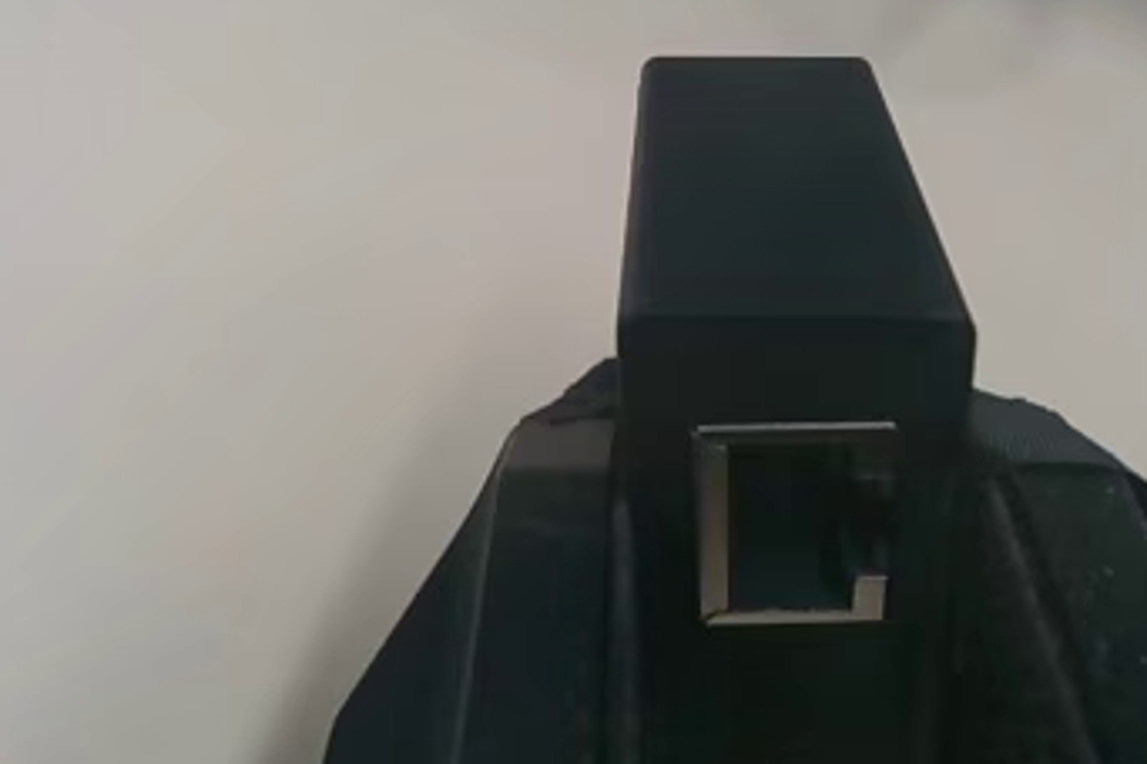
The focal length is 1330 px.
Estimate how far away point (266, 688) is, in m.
0.164
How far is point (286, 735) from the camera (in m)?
0.161
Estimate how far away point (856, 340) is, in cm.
7.2
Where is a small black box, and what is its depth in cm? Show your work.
Position in the image: (796, 323)
Edges: (632, 529), (947, 529)
Apparent span = 947 - 632 = 315 px
Real span ≈ 1.8 cm
Depth = focal length × real span / apparent span = 1330 × 1.8 / 315 = 7.6 cm
